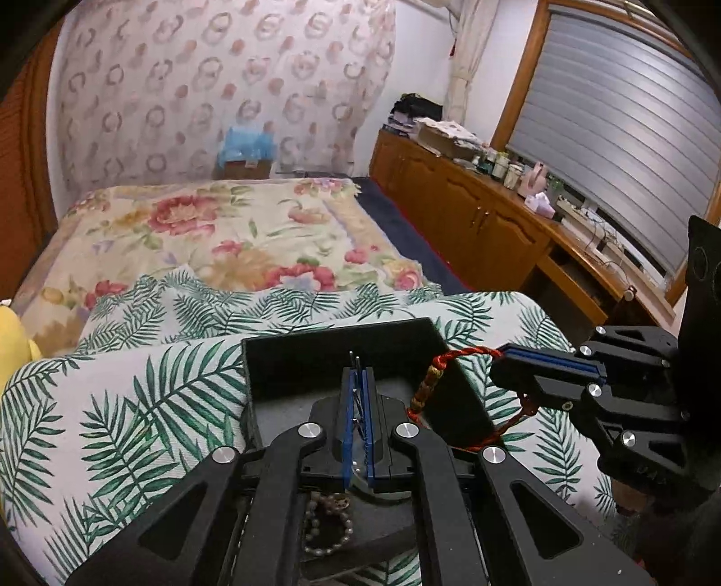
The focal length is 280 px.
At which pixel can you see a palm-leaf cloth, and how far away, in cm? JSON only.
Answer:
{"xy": [134, 405], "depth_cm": 13.6}

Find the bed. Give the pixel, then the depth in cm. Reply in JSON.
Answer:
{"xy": [225, 235], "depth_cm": 76.3}

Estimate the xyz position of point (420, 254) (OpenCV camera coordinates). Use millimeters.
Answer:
(211, -187, 953)

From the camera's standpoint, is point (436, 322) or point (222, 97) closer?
point (436, 322)

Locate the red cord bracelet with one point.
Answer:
(450,397)

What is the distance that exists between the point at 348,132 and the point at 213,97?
995 mm

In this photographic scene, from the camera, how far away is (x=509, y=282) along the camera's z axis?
123.1cm

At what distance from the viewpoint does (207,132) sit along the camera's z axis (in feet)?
4.311

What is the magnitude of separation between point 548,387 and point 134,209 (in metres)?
1.181

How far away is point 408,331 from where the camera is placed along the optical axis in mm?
187

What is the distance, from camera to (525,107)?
4.042 feet

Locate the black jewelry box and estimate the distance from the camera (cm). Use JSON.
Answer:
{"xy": [342, 342], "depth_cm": 16.7}

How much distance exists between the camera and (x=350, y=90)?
1.483 m

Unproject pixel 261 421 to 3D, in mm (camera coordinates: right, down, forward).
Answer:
(-65, 75, 162)

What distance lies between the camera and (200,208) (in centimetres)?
83.6

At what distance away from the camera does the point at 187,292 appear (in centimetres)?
48.3

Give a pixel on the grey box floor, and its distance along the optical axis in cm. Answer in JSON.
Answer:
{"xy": [397, 387], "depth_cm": 20.9}

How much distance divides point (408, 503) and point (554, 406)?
0.112m

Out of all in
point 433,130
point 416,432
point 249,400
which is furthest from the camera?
point 433,130

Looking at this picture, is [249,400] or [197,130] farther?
[197,130]

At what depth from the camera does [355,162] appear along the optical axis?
1.967 m

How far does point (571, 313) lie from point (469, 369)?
128.6 cm
